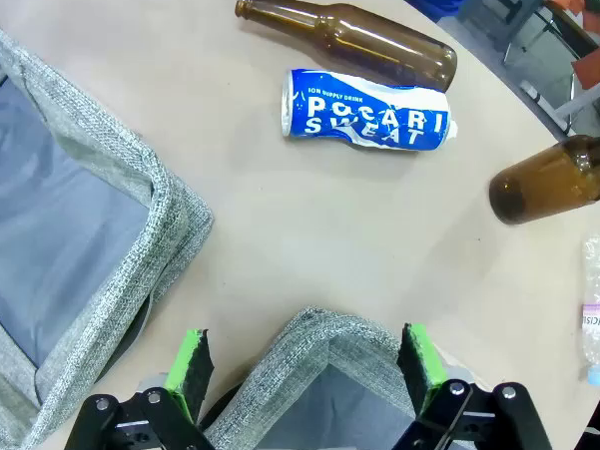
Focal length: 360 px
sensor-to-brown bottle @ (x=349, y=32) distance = 26.4 centimeters.
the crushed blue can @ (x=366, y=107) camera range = 25.1 centimeters.
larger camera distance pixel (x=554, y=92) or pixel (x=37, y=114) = Pixel (x=554, y=92).
